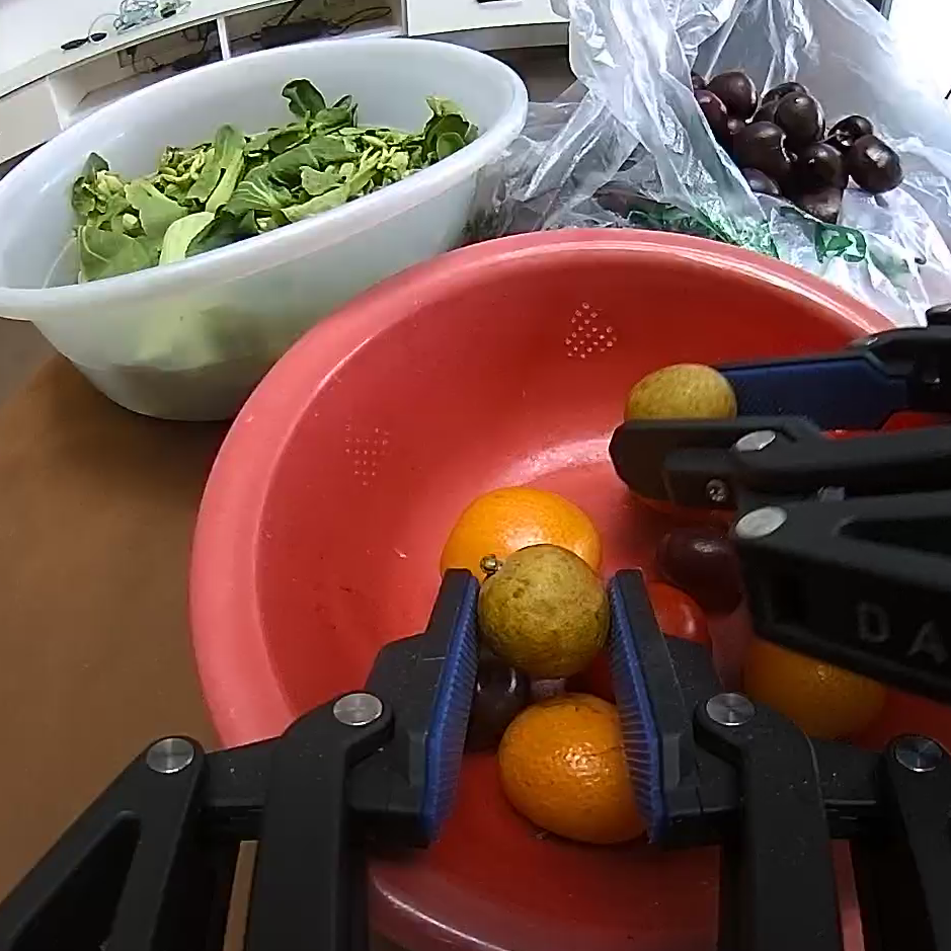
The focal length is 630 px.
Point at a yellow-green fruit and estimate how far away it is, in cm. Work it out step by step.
Pixel: (546, 616)
Edges: (496, 572), (595, 653)
Apparent span = √((595 − 496)² + (653 − 572)²) = 128 px
Physical span ≈ 2.3 cm
Distance from the camera = focal length × physical span / apparent span = 630 × 2.3 / 128 = 11.3 cm
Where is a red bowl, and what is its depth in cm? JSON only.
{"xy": [489, 365], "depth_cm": 18.2}
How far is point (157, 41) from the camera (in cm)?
129.9
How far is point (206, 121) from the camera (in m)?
0.266
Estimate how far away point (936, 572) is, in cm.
5.6
